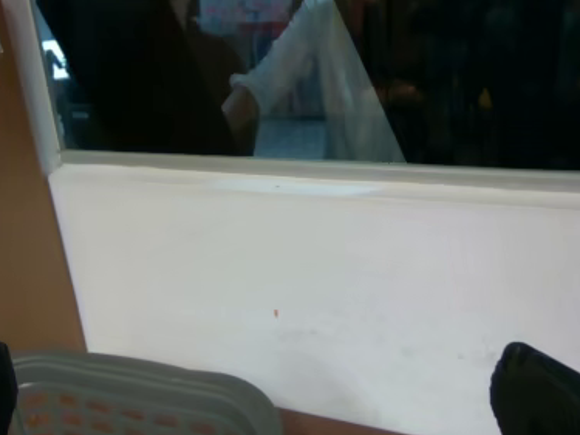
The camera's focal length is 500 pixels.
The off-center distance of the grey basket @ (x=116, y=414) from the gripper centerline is 12.1cm to the left.
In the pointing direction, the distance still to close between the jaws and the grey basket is 25.0cm.
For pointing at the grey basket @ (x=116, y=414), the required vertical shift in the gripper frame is down.
